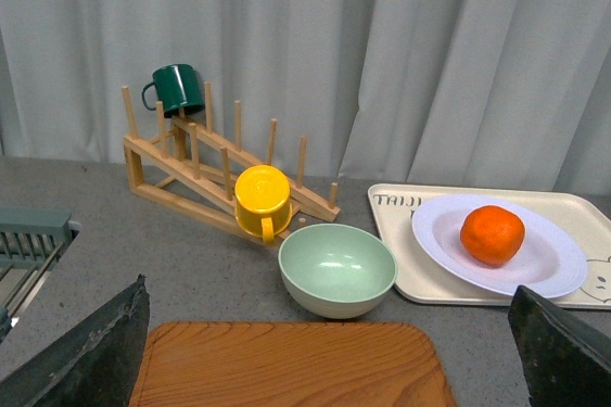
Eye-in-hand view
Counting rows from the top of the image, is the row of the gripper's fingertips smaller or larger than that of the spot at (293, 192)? The row number is larger for the gripper's fingertips.
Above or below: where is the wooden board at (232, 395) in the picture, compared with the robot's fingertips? In the picture, the wooden board at (232, 395) is below the robot's fingertips.
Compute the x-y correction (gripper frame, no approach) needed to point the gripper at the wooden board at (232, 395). It needs 5.9 centimeters left and 27.4 centimeters down.
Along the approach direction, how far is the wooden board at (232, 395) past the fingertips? 18.4 centimeters or so.
